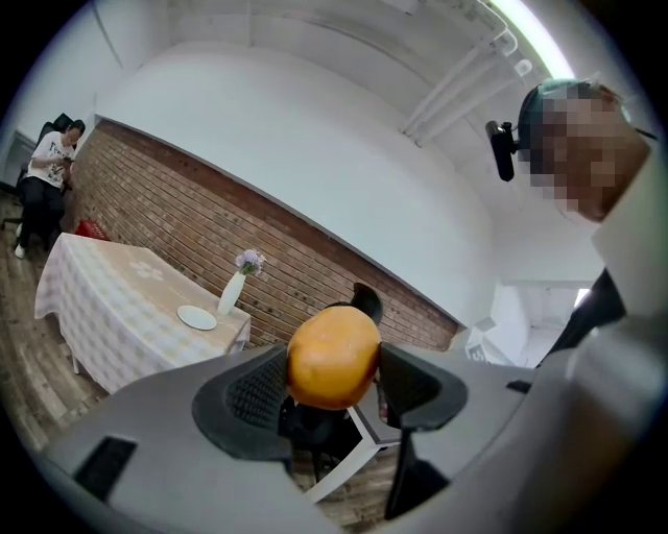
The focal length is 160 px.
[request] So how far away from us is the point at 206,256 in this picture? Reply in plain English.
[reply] The camera's distance to the point at 206,256 comes out to 89.3 cm.
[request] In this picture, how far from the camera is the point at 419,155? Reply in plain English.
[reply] The point at 419,155 is at a depth of 129.6 cm.
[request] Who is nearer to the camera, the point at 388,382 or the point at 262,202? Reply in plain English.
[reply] Comparing the point at 388,382 and the point at 262,202, the smaller distance from the camera belongs to the point at 388,382.
